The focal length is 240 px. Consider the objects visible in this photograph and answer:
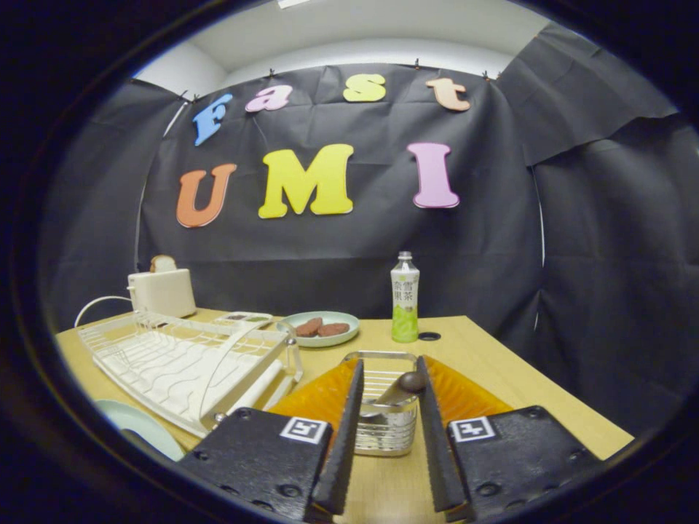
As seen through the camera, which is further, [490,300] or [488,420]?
[490,300]

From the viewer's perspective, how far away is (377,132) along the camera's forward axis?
746mm

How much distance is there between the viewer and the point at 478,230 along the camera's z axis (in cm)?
70.0

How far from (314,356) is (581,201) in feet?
2.798

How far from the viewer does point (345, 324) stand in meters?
0.547

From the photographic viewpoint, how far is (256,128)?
790 mm

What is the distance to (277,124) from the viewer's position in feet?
2.568

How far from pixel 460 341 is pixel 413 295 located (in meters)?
0.150

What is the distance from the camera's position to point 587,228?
40.0cm

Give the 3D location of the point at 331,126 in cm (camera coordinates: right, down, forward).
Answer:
(-9.7, -60.0, 76.3)

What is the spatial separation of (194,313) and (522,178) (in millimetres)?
1324

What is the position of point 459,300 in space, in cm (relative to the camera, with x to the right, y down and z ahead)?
(36.0, 14.6, 70.4)

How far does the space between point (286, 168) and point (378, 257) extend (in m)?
0.504

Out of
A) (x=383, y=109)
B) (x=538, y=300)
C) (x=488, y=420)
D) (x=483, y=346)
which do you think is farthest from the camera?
(x=383, y=109)

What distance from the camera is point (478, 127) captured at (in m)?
0.682

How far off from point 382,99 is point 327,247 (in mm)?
751

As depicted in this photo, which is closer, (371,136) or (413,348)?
(413,348)

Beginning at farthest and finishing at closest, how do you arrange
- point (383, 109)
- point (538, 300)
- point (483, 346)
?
point (383, 109)
point (538, 300)
point (483, 346)

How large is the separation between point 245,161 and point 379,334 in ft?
2.834

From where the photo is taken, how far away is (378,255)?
2.430 feet

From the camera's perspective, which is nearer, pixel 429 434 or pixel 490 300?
pixel 429 434

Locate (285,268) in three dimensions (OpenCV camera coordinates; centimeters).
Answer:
(-21.6, 2.5, 77.2)

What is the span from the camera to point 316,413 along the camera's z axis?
8.2 centimetres
